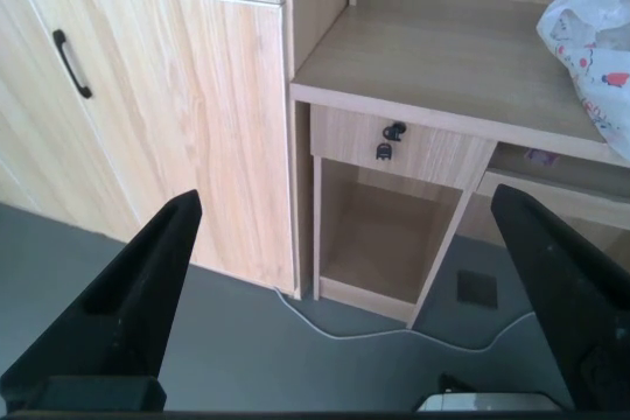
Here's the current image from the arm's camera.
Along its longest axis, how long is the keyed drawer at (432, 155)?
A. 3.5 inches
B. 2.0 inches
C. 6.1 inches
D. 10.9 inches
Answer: D
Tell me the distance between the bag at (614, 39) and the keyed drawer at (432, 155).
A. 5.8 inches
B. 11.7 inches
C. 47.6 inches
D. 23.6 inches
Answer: B
